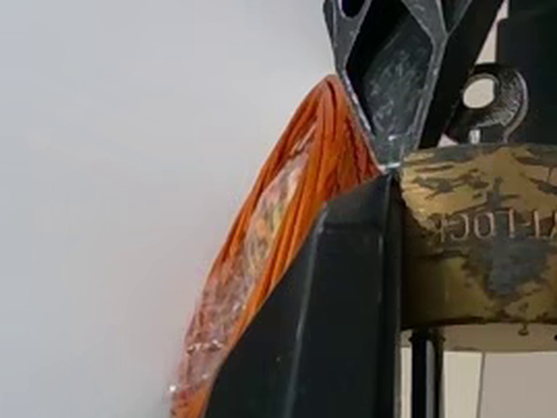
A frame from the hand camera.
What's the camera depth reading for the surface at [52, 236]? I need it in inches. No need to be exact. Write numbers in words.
twenty-eight inches
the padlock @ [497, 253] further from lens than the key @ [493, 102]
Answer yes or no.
no
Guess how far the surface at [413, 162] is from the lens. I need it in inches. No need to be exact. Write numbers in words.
four inches
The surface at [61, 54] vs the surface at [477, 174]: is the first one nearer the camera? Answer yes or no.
no
